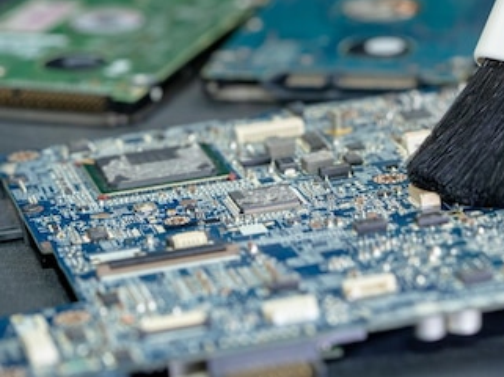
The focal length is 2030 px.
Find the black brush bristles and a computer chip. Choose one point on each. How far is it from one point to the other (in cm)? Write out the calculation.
Black brush bristles: pixel (487, 139), depth ≈ 43.6 cm
Computer chip: pixel (154, 167), depth ≈ 46.7 cm
Gap across the image ≈ 7.7 cm
Depth gap = 46.7 − 43.6 = 3.1 cm
Distance = √(gap across the image² + depth gap²) = √(7.7² + 3.1²) = 8.3 cm
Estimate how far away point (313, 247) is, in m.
0.42
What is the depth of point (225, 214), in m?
0.44
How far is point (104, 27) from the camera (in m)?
0.59
